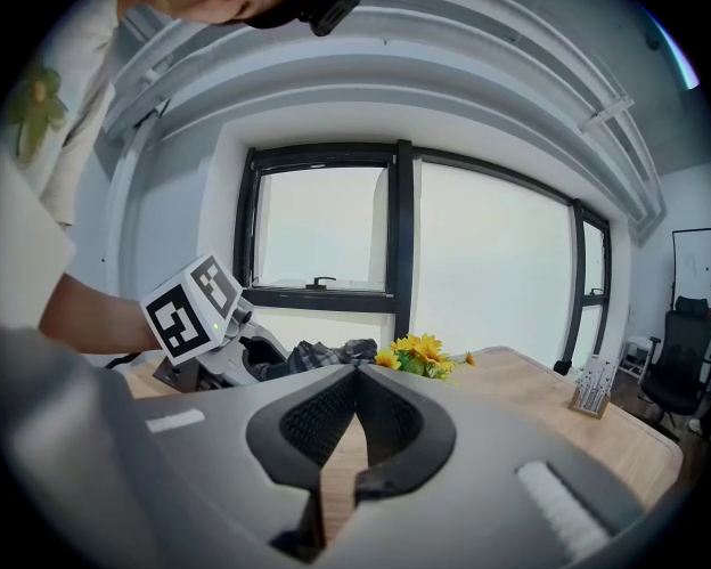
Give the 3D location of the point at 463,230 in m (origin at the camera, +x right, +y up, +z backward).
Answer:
(0.617, 0.305, -0.867)

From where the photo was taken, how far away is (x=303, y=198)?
0.873 meters

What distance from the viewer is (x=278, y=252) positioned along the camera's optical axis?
0.912m

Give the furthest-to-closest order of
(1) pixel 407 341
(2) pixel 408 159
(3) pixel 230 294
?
(2) pixel 408 159 > (1) pixel 407 341 > (3) pixel 230 294

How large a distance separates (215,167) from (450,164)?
1.247 m

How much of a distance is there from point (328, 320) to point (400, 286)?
415 mm

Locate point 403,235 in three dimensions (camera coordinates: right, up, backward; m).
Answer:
(0.234, 0.236, -0.795)

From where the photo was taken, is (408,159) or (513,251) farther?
(513,251)

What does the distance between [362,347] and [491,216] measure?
3.782ft

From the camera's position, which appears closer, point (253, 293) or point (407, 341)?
point (407, 341)

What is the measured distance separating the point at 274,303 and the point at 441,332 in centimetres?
96.3

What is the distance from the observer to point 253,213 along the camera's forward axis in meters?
0.853

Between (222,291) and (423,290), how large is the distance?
0.921 metres

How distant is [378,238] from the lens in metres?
0.889

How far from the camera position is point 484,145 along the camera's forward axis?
2.035ft

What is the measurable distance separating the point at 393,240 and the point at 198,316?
0.830 metres

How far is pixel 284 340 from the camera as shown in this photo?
923mm

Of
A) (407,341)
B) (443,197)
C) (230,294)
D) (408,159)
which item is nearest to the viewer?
(230,294)

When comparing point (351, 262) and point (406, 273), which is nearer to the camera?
point (406, 273)

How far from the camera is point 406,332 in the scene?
32.89 inches

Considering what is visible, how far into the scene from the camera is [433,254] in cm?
89.1

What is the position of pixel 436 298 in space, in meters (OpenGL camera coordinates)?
(0.458, -0.078, -0.915)

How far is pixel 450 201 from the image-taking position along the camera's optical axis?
85.3 cm
